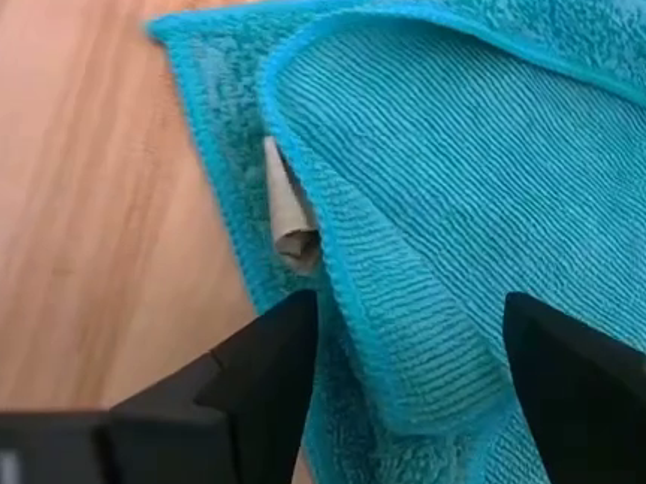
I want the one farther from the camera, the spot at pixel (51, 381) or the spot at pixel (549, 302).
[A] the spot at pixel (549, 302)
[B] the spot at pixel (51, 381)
A
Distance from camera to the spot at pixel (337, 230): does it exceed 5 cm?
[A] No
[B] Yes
B
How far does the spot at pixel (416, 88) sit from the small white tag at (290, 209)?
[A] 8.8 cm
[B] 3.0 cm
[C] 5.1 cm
C
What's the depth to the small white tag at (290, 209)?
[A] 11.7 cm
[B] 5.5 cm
A
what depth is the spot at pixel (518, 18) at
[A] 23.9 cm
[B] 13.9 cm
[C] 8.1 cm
B
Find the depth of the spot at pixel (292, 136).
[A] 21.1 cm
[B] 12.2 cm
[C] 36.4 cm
B
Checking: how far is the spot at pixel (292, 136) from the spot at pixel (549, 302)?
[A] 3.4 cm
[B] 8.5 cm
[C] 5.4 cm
B
